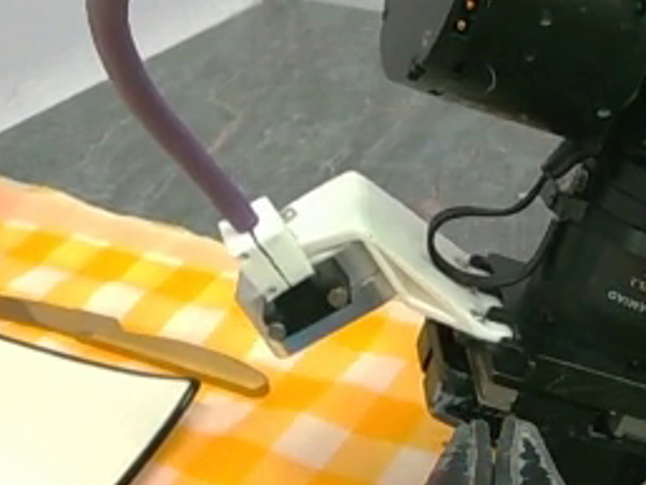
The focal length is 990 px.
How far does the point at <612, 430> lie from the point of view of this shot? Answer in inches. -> Roughly 10.6 in
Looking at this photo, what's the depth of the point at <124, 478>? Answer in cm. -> Roughly 40.9 cm
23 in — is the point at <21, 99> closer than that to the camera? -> No
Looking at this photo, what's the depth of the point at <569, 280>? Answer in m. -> Roughly 0.271 m
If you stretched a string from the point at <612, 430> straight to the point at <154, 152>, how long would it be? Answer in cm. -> Roughly 48.1 cm
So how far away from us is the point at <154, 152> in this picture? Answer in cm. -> Roughly 69.7 cm
